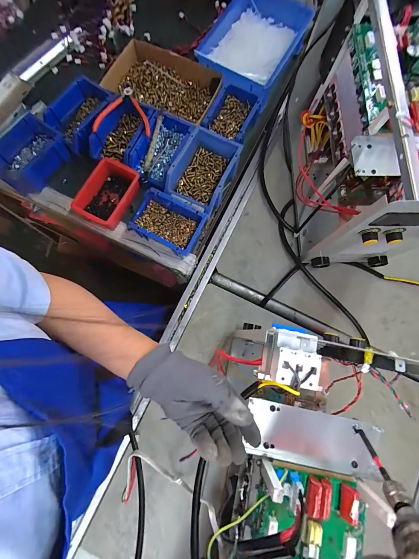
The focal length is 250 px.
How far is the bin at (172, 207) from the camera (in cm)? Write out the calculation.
Endpoints: (139, 206), (199, 238)
Real size ≈ 15.2 cm
Apparent size = √((199 − 139)² + (238 − 206)²) = 68 px
Distance from the camera = focal length × real size / apparent size = 250 × 15.2 / 68 = 55.9 cm
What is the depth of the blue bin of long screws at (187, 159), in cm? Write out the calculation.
Endpoints: (219, 136), (185, 201)
Real size ≈ 17.0 cm
Apparent size = √((219 − 185)² + (201 − 136)²) = 73 px
Distance from the camera = focal length × real size / apparent size = 250 × 17.0 / 73 = 58.2 cm
